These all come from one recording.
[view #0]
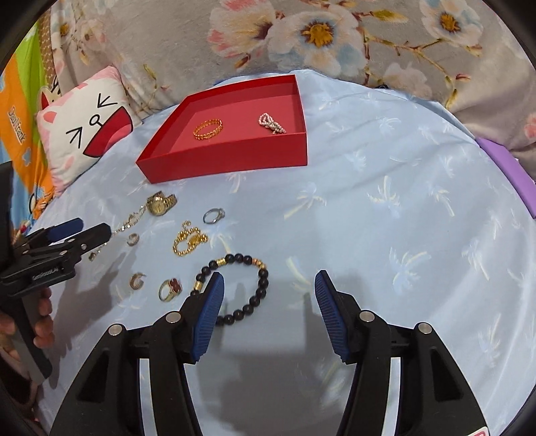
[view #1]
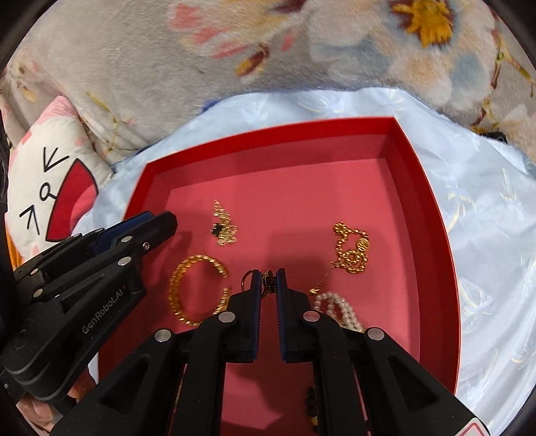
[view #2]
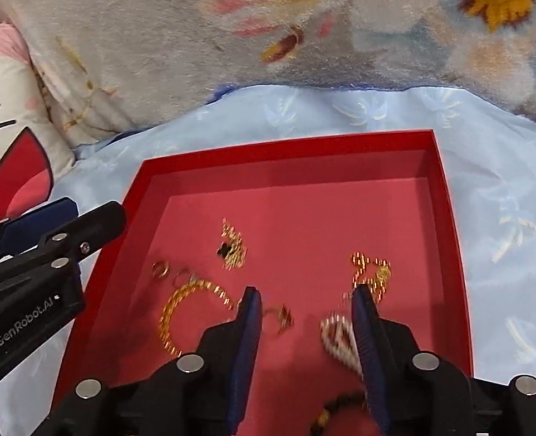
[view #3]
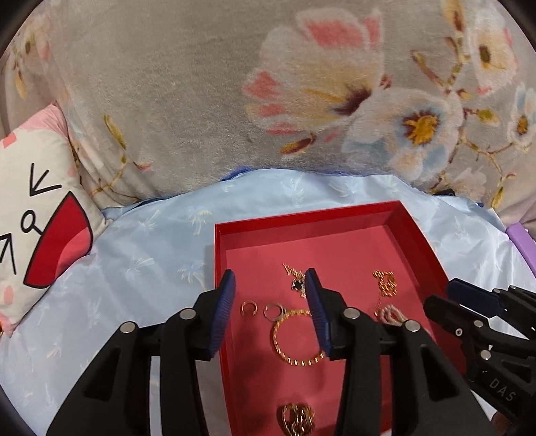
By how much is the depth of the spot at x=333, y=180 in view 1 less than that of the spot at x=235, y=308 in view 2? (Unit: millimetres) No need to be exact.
64

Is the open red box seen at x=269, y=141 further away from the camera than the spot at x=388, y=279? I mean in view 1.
Yes

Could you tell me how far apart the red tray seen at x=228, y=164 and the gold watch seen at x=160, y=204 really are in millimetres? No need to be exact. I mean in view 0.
98

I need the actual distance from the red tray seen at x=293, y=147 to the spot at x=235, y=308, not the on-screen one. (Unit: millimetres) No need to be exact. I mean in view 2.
123

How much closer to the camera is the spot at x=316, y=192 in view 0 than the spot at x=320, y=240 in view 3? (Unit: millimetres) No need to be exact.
47

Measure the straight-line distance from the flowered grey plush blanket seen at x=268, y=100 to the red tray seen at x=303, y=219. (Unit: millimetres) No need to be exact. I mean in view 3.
155

